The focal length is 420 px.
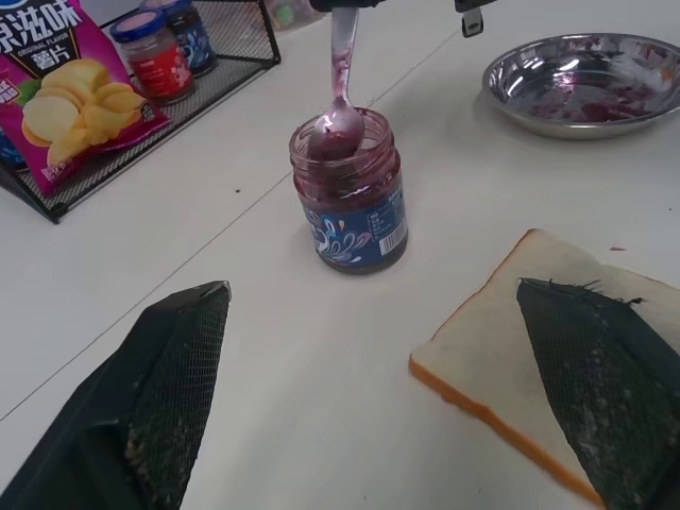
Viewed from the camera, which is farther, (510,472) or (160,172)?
(160,172)

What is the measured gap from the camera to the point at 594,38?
13.49 inches

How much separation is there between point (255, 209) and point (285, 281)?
3.25 inches

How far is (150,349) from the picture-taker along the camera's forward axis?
67 mm

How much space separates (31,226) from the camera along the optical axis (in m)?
0.38

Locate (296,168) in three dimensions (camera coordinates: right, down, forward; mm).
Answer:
(-22, -45, 214)

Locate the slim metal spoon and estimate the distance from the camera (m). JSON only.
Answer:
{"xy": [342, 96], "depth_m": 0.215}

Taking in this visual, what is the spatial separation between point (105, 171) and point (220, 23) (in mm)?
268

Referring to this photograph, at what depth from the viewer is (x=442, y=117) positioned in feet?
1.17

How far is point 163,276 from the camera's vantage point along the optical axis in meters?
0.29

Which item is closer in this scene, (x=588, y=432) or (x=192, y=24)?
(x=588, y=432)

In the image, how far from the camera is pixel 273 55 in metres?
0.51

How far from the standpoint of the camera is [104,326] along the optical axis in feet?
0.90

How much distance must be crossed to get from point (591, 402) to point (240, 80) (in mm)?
493

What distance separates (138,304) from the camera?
0.923 feet

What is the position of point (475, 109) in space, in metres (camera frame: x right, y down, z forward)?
(0.115, -0.124, 0.354)

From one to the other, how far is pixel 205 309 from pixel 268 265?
0.19 meters
